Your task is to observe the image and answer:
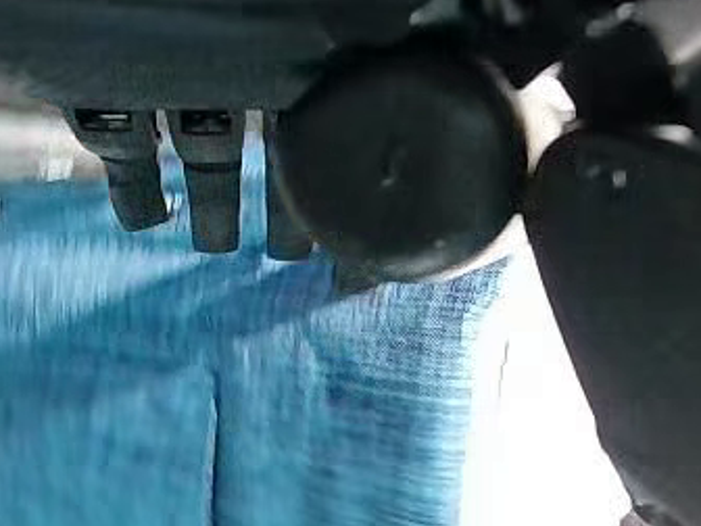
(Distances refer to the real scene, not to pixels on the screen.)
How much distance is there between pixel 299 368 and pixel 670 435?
18.2cm

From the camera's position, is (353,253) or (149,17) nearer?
(149,17)

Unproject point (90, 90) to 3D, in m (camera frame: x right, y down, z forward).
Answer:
(-0.031, -0.020, 0.073)

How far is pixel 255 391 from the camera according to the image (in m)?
0.251

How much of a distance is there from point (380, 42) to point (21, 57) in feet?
0.118

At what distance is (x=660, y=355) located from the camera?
6.7cm

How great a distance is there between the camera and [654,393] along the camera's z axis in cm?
6.9

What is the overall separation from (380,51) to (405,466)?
0.602 ft

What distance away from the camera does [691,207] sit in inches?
2.24

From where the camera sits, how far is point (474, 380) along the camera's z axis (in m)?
0.218

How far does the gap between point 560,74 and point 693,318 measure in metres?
0.027

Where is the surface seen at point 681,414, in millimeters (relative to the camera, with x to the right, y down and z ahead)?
(33, 16, 68)

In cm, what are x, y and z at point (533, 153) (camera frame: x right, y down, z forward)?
(1.9, -1.2, 7.2)

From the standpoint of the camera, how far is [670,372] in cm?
6.7

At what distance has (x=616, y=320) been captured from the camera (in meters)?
0.069

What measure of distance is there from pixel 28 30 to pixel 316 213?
37 millimetres

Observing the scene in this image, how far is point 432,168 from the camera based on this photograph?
74 millimetres

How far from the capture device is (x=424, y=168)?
75 mm
